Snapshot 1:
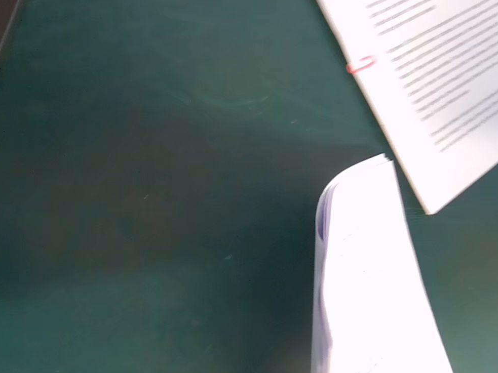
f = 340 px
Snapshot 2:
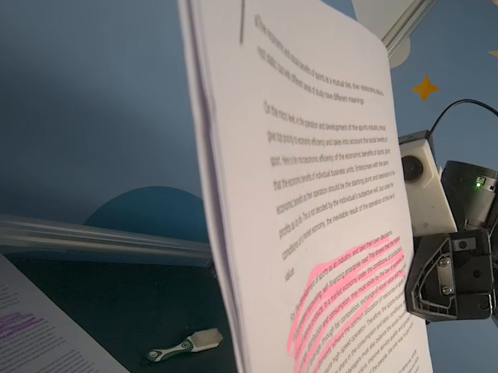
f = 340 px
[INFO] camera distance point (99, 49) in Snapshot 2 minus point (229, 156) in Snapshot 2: 0.43 metres
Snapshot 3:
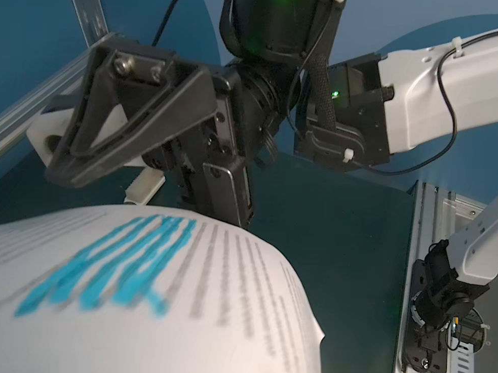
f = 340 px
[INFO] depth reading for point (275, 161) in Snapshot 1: 0.22 metres
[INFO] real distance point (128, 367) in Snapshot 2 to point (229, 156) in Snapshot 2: 0.58 metres
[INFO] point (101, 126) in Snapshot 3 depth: 0.18 metres
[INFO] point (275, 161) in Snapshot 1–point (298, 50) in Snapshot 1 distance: 0.07 metres
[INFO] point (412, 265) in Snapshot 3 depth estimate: 0.56 metres
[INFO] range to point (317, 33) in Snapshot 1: 0.24 metres
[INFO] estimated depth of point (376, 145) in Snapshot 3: 0.27 metres
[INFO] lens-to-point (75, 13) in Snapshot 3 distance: 0.75 metres
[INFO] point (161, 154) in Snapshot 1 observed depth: 0.21 metres
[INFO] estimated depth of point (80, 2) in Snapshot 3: 0.74 metres
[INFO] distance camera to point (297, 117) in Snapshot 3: 0.29 metres
